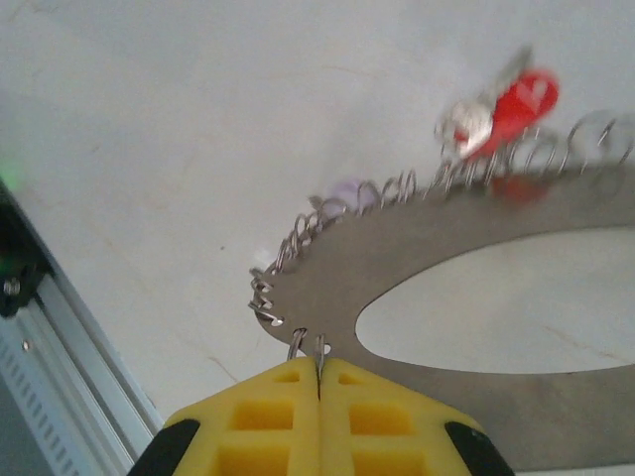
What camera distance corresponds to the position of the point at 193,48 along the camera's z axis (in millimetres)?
261

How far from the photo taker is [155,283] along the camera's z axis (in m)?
0.272

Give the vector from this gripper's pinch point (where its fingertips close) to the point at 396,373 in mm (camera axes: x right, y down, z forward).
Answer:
(38, 33, 96)

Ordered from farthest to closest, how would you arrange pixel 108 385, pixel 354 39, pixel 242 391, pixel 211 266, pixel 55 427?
1. pixel 55 427
2. pixel 108 385
3. pixel 211 266
4. pixel 354 39
5. pixel 242 391

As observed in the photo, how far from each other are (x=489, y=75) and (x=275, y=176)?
4.87 inches

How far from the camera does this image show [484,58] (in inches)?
7.26

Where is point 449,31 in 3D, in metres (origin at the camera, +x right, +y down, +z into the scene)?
(0.066, -0.102, 0.191)

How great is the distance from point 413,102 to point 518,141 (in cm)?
5.4

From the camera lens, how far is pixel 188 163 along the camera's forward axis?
26.1cm

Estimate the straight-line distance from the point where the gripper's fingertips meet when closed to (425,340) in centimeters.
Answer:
11.5

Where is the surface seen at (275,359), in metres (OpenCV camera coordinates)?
(-0.024, 0.072, 0.230)

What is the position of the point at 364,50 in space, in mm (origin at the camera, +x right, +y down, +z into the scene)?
(27, -102, 210)

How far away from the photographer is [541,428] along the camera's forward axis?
0.168 meters

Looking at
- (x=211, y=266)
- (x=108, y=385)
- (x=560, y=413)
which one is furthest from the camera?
(x=108, y=385)

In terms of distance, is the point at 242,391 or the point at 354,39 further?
the point at 354,39

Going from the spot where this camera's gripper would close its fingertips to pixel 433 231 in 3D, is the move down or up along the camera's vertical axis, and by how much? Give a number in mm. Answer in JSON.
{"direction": "up", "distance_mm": 37}

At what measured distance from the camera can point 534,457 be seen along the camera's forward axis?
16.8cm

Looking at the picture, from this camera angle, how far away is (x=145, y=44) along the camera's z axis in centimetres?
28.0

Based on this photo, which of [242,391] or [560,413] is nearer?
[242,391]

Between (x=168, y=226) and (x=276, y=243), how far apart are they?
8.7 cm

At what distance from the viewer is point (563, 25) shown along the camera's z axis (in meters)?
0.171

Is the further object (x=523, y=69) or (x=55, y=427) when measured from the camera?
(x=55, y=427)

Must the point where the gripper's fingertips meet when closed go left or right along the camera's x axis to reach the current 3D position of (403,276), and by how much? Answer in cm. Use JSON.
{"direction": "right", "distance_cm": 4.3}

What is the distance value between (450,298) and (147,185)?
0.707 ft

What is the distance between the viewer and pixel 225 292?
0.246 m

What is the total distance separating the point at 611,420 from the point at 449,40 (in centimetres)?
18.5

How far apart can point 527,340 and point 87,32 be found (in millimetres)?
372
